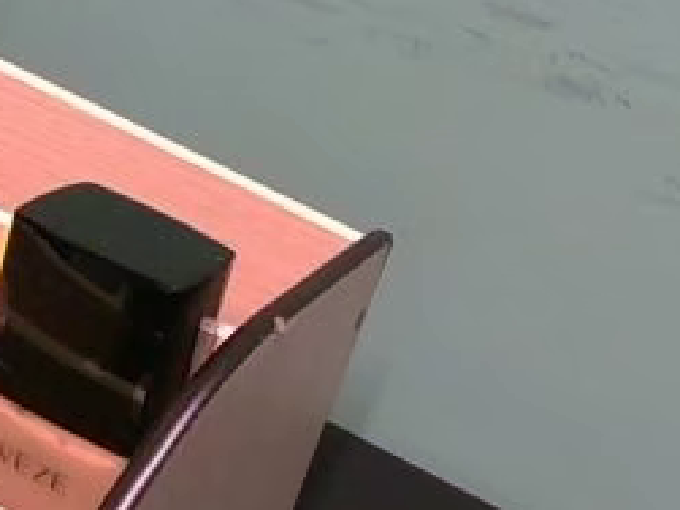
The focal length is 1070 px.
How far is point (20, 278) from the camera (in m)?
0.204
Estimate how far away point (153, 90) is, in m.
0.435
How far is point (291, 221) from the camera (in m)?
0.273
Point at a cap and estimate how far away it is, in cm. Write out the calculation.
Position in the image: (112, 286)
Opposite edges: (47, 416), (143, 203)
Span in pixels = sqrt((143 - 47)**2 + (416 - 203)**2) = 234 px
True span ~ 4.7 cm
Depth = focal length * true span / span in pixels = 1070 * 4.7 / 234 = 21.5 cm
